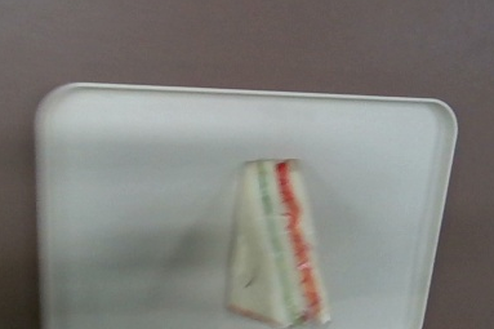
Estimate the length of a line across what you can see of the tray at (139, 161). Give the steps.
True size ≈ 38.3 cm
Edges: (39, 233), (437, 233)
Size in the image = 437 - 39 = 398 px
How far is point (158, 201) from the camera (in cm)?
43.2
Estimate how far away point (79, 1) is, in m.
0.380
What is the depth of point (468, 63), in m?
0.466
